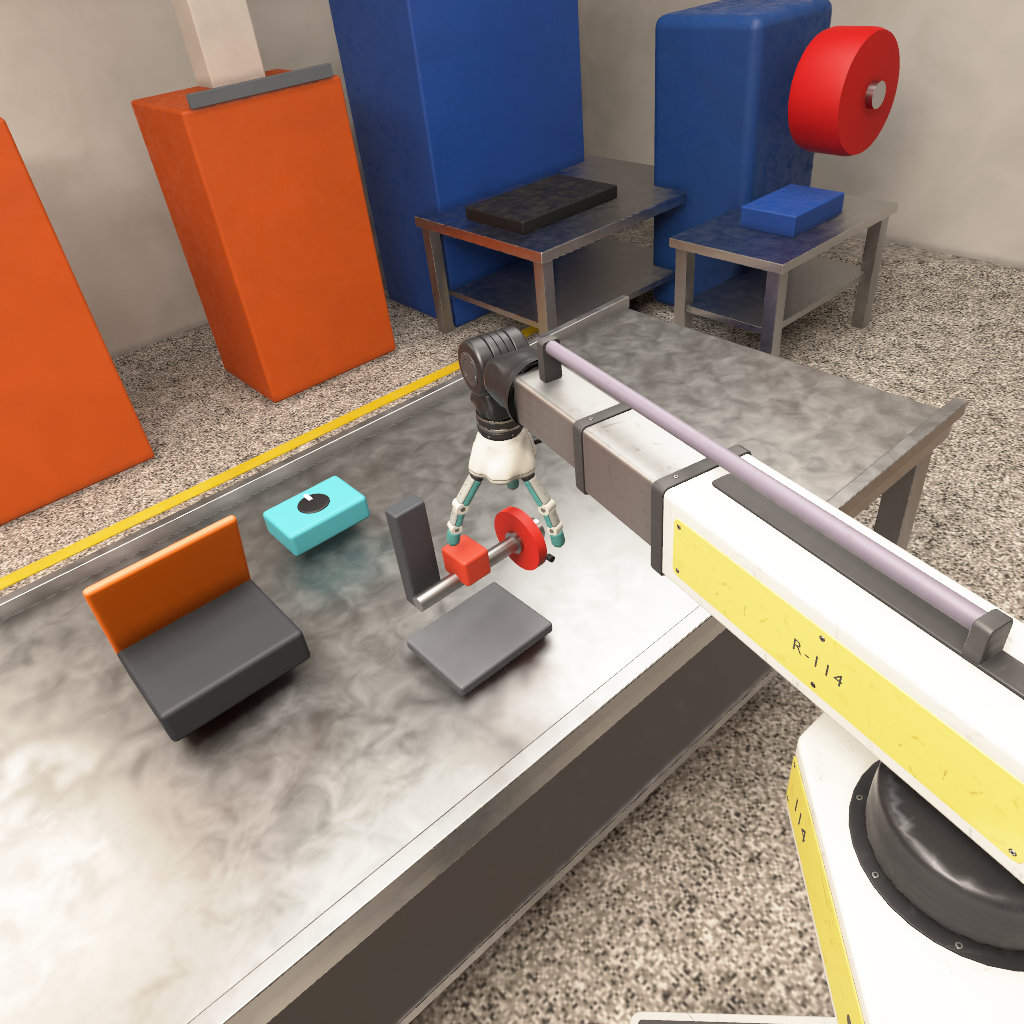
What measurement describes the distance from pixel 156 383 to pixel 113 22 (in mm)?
1667

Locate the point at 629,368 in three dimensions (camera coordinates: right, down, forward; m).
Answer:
(0.279, -0.341, 1.885)

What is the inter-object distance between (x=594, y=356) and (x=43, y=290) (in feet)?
7.113

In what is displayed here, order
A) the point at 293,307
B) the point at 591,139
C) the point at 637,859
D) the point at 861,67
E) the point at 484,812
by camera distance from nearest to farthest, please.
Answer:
the point at 484,812 → the point at 637,859 → the point at 861,67 → the point at 293,307 → the point at 591,139

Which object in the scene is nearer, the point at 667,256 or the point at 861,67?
the point at 861,67

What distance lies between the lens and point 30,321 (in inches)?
114.28

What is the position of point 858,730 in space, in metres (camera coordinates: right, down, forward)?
(0.233, 0.147, 0.535)

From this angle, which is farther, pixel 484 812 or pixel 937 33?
pixel 937 33

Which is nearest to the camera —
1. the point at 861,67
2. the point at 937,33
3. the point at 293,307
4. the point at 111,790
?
the point at 111,790

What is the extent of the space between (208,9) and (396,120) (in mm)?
882

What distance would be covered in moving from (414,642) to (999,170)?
13.798 ft

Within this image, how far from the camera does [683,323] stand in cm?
353.3

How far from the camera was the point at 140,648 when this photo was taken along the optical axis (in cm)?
116.6

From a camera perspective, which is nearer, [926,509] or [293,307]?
[926,509]

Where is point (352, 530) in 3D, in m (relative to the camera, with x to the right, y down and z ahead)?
(-0.299, 0.035, 1.491)

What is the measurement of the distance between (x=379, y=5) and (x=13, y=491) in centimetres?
254.2

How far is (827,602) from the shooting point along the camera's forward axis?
525 mm

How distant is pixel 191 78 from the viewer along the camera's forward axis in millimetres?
4019

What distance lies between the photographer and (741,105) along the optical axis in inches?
129.13

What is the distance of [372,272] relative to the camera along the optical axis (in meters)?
3.761

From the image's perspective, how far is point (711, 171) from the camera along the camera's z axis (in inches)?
139.08

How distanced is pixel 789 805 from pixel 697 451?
0.990ft

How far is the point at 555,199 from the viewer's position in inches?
141.53
